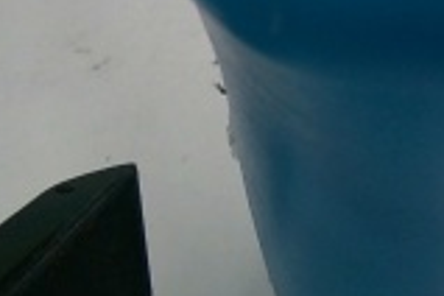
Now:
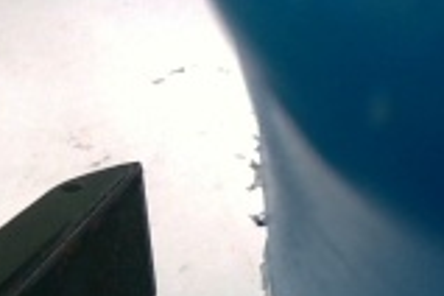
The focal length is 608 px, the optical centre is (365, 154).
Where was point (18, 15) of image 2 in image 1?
out of view
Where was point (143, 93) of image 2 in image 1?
out of view
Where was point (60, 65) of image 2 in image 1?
out of view
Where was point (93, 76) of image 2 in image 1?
out of view
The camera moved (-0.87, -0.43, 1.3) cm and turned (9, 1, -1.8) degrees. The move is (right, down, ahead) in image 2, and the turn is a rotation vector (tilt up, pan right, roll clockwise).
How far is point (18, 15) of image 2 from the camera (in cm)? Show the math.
Match in image 1: out of view, so can't triangulate
Depth ≈ 30.8 cm
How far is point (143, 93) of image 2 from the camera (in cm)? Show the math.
Match in image 1: out of view, so can't triangulate
Depth ≈ 25.9 cm
